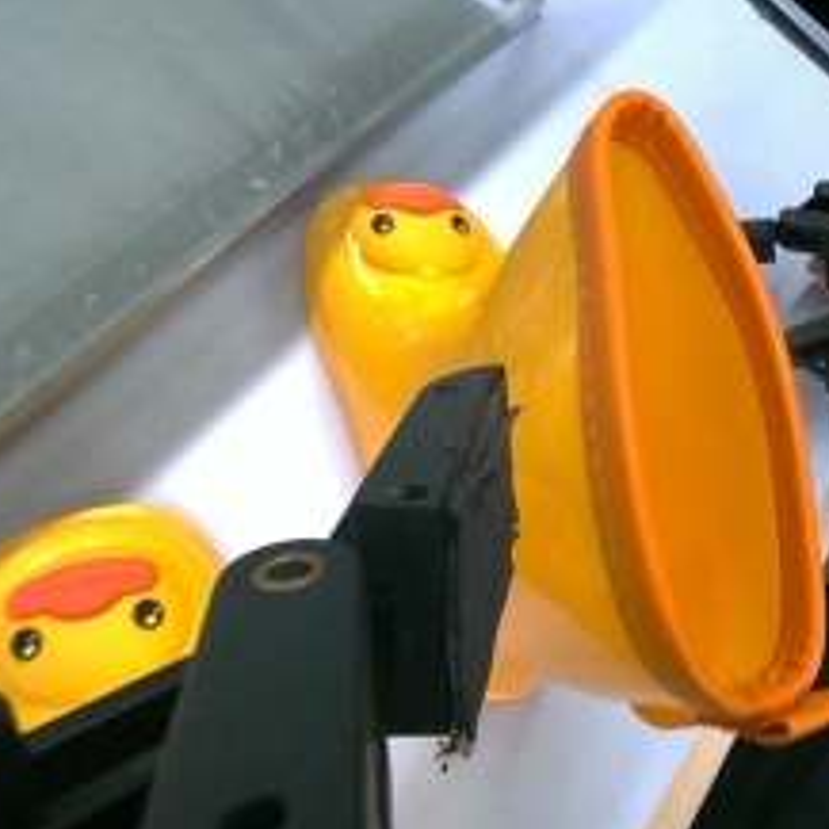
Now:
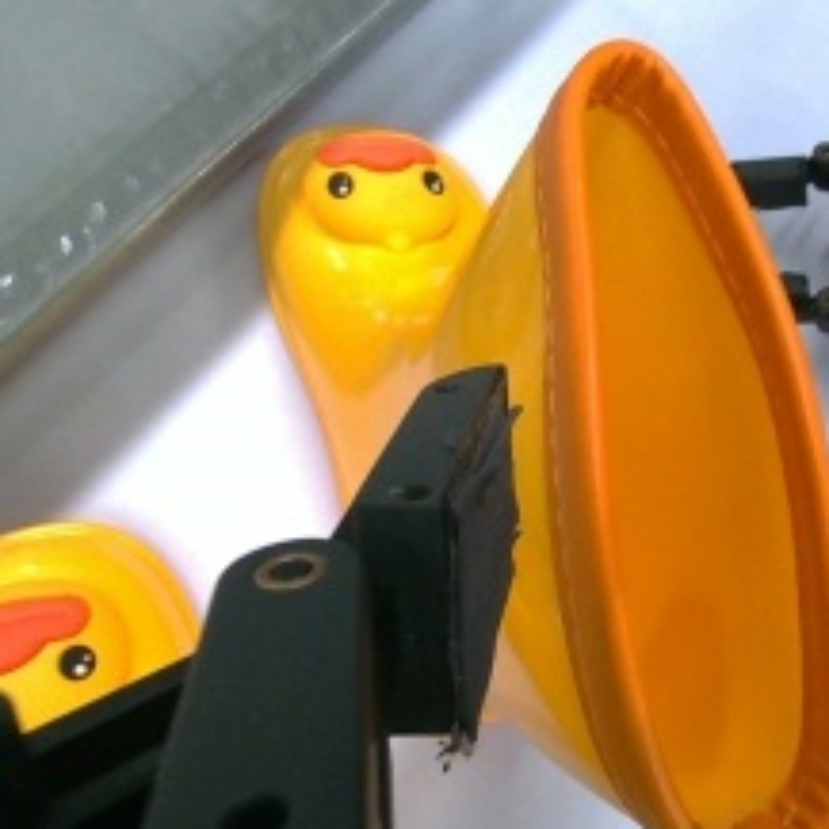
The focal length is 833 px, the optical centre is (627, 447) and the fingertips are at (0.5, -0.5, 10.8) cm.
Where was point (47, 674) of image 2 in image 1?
[124, 621]
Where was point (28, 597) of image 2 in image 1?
[103, 559]
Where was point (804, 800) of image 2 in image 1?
[784, 665]
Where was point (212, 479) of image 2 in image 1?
[253, 475]
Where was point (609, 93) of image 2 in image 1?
[624, 130]
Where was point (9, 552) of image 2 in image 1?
[78, 527]
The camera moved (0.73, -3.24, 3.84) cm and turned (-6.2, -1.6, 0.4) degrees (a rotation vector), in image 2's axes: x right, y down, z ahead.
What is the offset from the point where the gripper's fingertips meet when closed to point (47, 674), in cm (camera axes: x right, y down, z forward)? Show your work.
In image 1: (124, 621)
Lens distortion: small
With the camera's turn undone = (124, 621) rotated by (6.2, 1.6, -0.4) degrees = (164, 530)
Shift in y = 530 - 674 = -144 px
Pixels from centre = 530 - 447 = 83 px
Depth = (focal length · move down - pixels from centre · move ahead) / shift = (833 · (-3.24) - 83 · 3.84) / (-144) = (-2698.92 - 318.72) / (-144) = -3017.64 / (-144) = 21.0 cm
Right of the camera ≈ -14.8 cm
Down from the camera ≈ 5.8 cm
Offset = (right, down, depth) - fingertips = (-14.8, 5.8, 21.0) - (0.5, -0.5, 10.8) = (-15.3, 6.3, 10.2) cm
Between the fingers? no
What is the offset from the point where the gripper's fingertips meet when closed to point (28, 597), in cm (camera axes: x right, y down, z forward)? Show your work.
In image 1: (103, 559)
Lens distortion: small
With the camera's turn undone = (103, 559) rotated by (6.2, 1.6, -0.4) degrees = (140, 471)
Shift in y = 471 - 597 = -126 px
Pixels from centre = 471 - 447 = 24 px
Depth = (focal length · move down - pixels from centre · move ahead) / shift = (833 · (-3.24) - 24 · 3.84) / (-126) = (-2698.92 - 92.16) / (-126) = -2791.08 / (-126) = 22.2 cm
Right of the camera ≈ -16.2 cm
Down from the camera ≈ 4.0 cm
Offset = (right, down, depth) - fingertips = (-16.2, 4.0, 22.2) - (0.5, -0.5, 10.8) = (-16.7, 4.5, 11.4) cm
Between the fingers? no
